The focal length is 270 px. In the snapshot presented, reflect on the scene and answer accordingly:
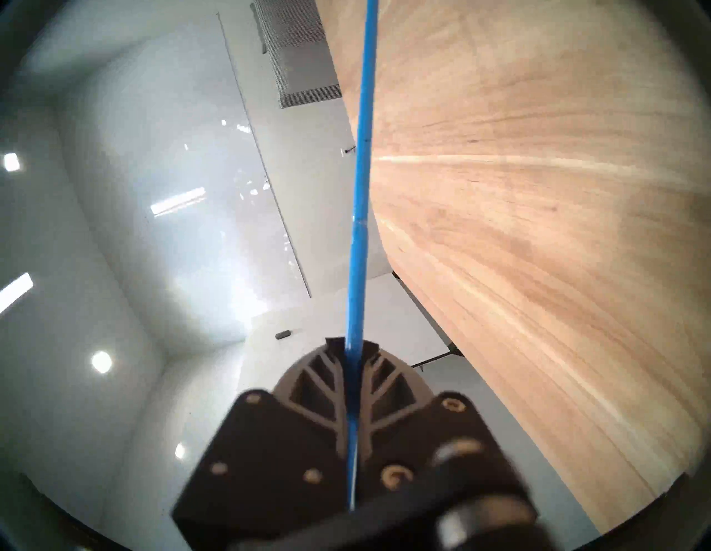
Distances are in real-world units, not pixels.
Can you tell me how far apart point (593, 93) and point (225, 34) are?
8.908 feet

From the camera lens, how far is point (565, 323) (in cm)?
19.4

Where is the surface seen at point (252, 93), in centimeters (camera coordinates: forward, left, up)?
(201.7, 82.2, 146.5)

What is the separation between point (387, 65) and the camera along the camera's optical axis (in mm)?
355

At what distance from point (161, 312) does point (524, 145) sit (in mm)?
3187

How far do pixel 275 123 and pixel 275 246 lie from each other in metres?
1.080

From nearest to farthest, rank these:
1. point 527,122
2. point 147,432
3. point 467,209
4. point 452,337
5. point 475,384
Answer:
point 527,122, point 467,209, point 452,337, point 475,384, point 147,432

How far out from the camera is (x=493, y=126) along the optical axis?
20.5 centimetres

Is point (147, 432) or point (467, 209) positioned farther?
point (147, 432)

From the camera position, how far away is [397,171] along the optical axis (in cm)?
47.0

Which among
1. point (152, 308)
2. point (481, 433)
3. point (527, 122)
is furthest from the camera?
point (152, 308)

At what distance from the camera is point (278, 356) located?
2.023 metres

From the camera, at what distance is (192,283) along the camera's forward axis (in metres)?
2.514

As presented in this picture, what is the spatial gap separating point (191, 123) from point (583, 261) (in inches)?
104.96

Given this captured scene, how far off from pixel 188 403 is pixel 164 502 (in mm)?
894

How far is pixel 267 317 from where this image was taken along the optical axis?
8.234ft

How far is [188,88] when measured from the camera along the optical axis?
189.0 cm

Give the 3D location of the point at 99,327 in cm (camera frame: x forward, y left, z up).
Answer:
(193.4, 215.9, -45.2)

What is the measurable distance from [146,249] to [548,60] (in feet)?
9.741

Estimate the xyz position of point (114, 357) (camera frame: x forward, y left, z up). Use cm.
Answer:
(200.1, 208.0, -73.0)

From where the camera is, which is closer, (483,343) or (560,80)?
(560,80)

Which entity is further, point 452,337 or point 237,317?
point 237,317

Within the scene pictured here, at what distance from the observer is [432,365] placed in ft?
6.419
